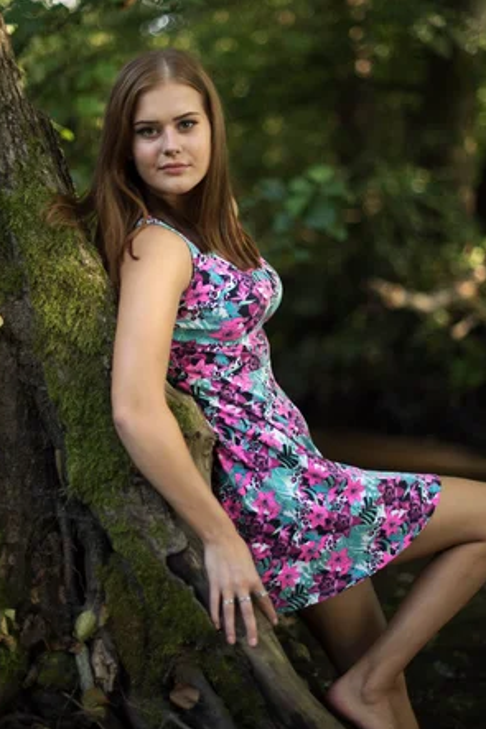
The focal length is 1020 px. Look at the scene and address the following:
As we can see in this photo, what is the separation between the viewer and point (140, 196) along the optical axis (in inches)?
108

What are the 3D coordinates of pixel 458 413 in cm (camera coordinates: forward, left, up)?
(836, -176, -40)

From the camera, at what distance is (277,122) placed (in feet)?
38.8

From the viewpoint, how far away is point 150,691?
2.46 metres

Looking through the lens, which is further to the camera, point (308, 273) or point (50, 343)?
point (308, 273)

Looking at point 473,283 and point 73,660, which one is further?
point 473,283

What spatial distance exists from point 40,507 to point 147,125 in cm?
106

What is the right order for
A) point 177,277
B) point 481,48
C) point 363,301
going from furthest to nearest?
1. point 363,301
2. point 481,48
3. point 177,277

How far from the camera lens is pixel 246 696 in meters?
2.40

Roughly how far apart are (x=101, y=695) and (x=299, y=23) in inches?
328

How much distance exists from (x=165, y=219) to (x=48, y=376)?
0.51 metres

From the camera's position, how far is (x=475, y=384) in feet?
26.6

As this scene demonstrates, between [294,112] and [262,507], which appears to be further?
[294,112]

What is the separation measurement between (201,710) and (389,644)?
1.81 ft

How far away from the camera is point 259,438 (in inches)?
105

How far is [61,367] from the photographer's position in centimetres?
256

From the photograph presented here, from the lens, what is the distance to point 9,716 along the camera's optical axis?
2502 millimetres

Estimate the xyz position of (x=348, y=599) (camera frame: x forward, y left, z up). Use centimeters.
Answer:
(288, -30, -66)

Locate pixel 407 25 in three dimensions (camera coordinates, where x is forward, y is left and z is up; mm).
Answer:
(7649, -1253, 2579)

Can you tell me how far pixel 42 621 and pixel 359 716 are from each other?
85cm

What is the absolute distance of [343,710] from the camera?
2666mm

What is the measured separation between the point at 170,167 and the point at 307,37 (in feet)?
23.7

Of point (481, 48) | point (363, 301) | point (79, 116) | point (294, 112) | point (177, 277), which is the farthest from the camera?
point (294, 112)
